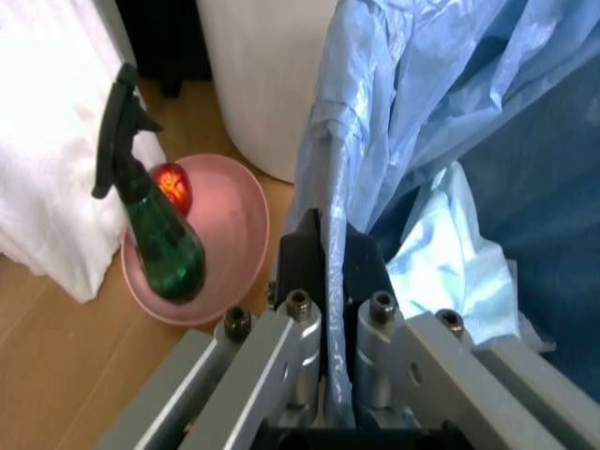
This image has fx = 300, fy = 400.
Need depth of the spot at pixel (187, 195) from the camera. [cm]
About 46.5 centimeters.
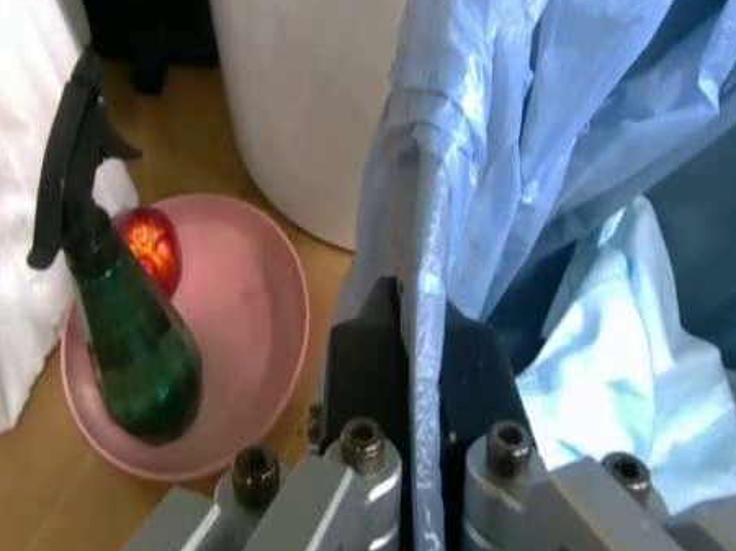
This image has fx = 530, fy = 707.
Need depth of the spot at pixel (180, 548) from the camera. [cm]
About 7.5 centimeters.
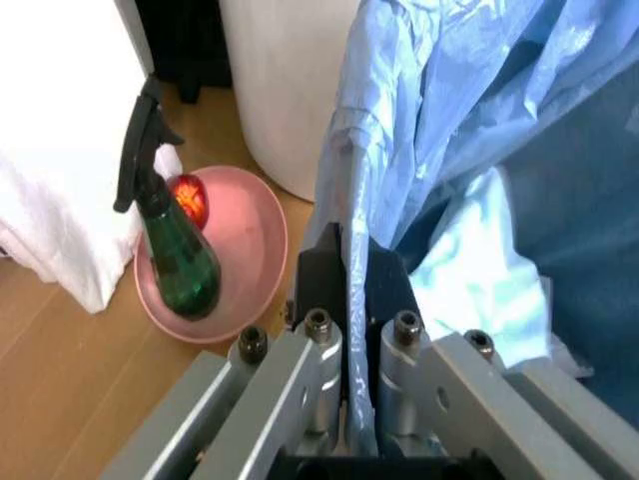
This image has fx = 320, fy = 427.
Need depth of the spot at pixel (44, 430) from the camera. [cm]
About 41.0 centimeters.
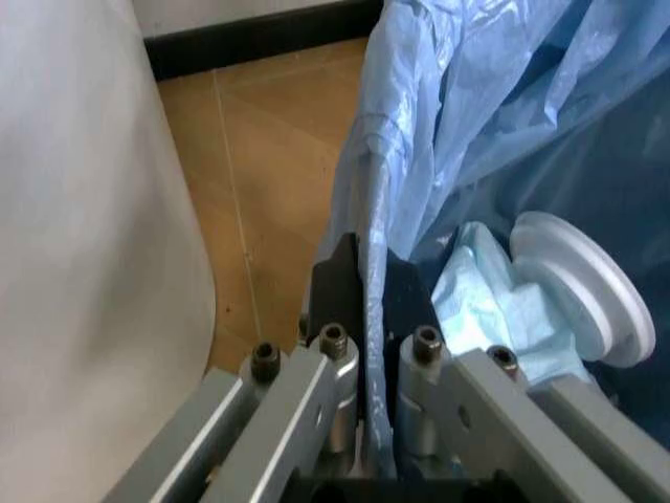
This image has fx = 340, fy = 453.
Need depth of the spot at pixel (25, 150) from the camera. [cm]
About 18.3 centimeters.
